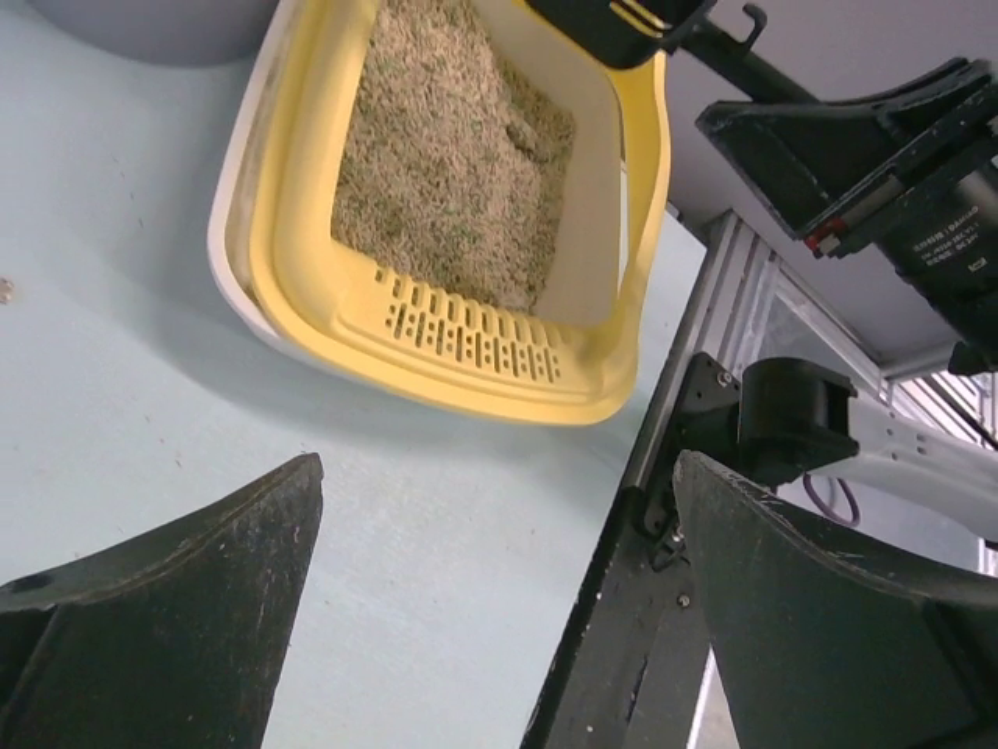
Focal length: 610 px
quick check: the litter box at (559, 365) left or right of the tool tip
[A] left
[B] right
B
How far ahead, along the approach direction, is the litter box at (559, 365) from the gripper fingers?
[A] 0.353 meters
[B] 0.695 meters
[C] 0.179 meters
C
